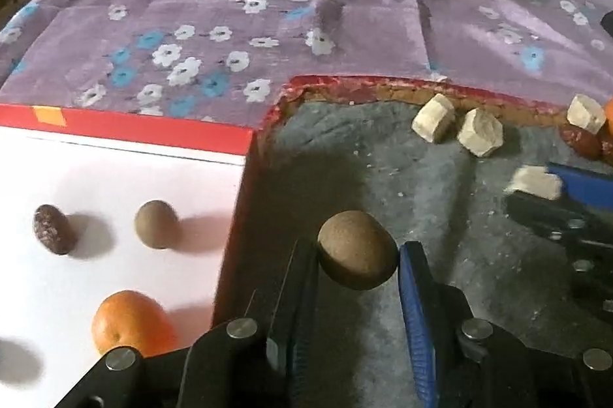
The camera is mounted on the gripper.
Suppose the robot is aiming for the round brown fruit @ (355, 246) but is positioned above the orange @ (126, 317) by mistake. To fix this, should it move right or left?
right

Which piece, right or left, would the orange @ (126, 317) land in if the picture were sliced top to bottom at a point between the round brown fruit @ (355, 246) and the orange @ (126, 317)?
left

